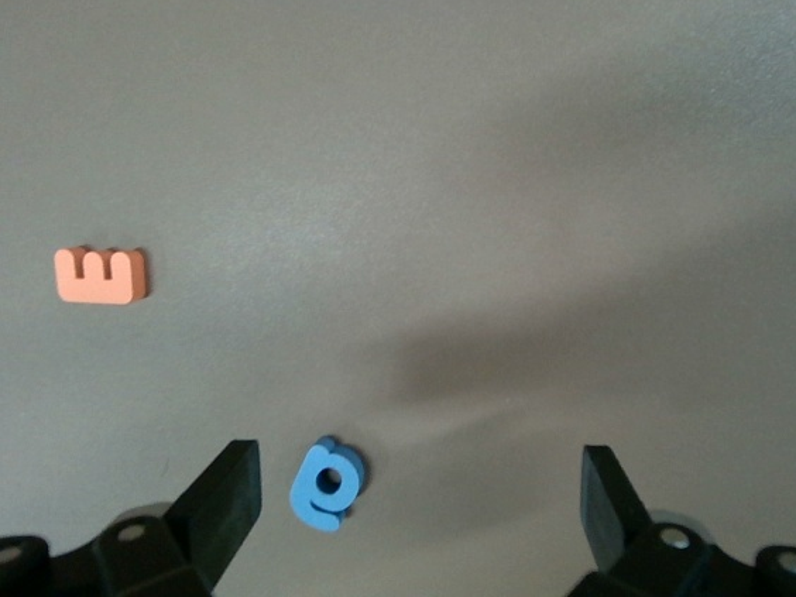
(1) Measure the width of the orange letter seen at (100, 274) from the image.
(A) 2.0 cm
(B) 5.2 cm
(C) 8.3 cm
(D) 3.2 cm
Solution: (A)
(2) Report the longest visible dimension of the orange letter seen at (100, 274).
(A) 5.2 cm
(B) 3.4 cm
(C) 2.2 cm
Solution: (B)
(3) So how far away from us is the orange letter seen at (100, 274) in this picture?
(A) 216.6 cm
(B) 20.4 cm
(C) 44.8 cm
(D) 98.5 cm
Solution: (B)
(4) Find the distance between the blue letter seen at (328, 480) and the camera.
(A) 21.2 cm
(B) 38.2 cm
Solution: (A)
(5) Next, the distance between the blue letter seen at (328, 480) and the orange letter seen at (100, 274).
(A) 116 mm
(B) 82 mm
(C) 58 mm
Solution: (A)
